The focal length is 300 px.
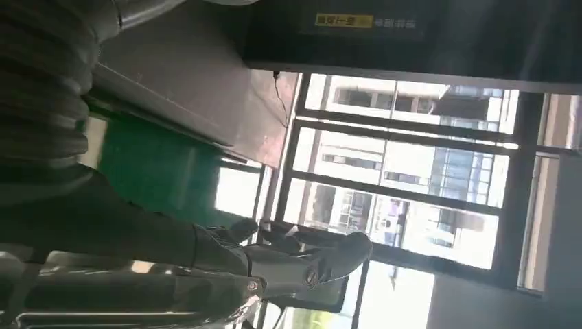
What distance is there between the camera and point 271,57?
52.8cm

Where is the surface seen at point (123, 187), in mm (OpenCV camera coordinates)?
(-228, 28, 401)

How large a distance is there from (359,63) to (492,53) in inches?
7.63

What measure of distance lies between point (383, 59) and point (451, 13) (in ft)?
0.39

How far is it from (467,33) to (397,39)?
0.337 feet

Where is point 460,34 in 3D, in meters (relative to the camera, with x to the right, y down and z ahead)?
(0.258, -0.202, 0.450)

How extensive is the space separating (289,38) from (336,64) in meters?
0.10

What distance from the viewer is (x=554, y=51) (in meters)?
0.41

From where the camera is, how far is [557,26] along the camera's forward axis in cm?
41.4

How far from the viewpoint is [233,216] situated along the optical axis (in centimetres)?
76.8

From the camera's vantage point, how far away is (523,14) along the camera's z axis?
42.6cm

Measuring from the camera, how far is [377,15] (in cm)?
48.1

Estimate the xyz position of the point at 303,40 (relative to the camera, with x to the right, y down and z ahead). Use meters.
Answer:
(0.020, -0.219, 0.514)

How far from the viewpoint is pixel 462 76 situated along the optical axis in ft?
1.46

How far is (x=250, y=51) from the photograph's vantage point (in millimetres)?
537

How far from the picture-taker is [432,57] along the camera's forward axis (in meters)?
0.46
